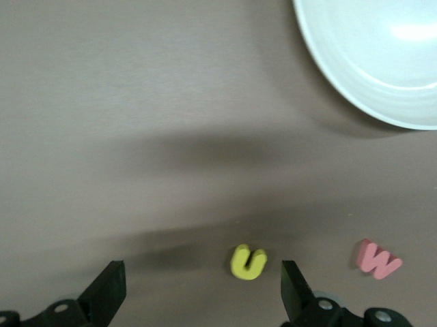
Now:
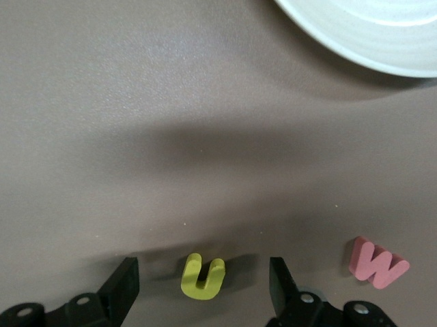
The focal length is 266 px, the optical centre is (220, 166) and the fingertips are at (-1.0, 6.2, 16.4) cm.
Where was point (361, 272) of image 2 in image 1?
[365, 266]
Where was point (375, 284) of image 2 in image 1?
[375, 276]
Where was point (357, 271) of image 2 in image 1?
[362, 265]
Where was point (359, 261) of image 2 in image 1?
[364, 257]
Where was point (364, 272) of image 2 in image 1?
[367, 266]
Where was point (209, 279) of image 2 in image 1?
[254, 264]
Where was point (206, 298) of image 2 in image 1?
[250, 278]
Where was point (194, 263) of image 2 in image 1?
[243, 251]
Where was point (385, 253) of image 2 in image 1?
[384, 252]
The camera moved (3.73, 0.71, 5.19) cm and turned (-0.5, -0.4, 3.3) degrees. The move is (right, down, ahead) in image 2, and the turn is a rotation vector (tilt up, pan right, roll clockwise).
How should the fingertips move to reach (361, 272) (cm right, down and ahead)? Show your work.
Same point in image 1: (365, 266)
Lens distortion: small
Corrected for the turn = (365, 266) rotated by (0.5, 0.4, -3.3) degrees = (372, 255)
Parallax in y = 255 - 272 = -17 px
Pixels from centre = 255 - 166 = 89 px
Depth = (focal length × move down - pixels from centre × move ahead) / parallax = (266 × 0.71 - 89 × 5.19) / (-17) = (188.86 - 461.91) / (-17) = -273.05 / (-17) = 16.1 cm
Right of the camera ≈ 8.7 cm
Down from the camera ≈ 6.5 cm
From the fingertips = (right, down, depth) - fingertips = (8.7, 6.5, 16.1) - (-1.0, 6.2, 16.4) = (9.7, 0.3, -0.3) cm
Is that point where the fingertips would close? no
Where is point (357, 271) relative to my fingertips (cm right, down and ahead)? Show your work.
Same point in image 1: (362, 265)
Lens distortion: small
Corrected for the turn = (362, 265) rotated by (0.5, 0.4, -3.3) degrees = (369, 254)
Parallax in y = 254 - 271 = -17 px
Pixels from centre = 254 - 166 = 88 px
Depth = (focal length × move down - pixels from centre × move ahead) / parallax = (266 × 0.71 - 88 × 5.19) / (-17) = (188.86 - 456.72) / (-17) = -267.86 / (-17) = 15.8 cm
Right of the camera = (x - centre x) × depth / focal length = (357 - 220) × 15.8 / 266 = 8.1 cm
Down from the camera = (y - centre y) × depth / focal length = (271 - 166) × 15.8 / 266 = 6.2 cm
From the fingertips = (right, down, depth) - fingertips = (8.1, 6.2, 15.8) - (-1.0, 6.2, 16.4) = (9.1, 0.0, -0.6) cm
Is that point where the fingertips would close? no
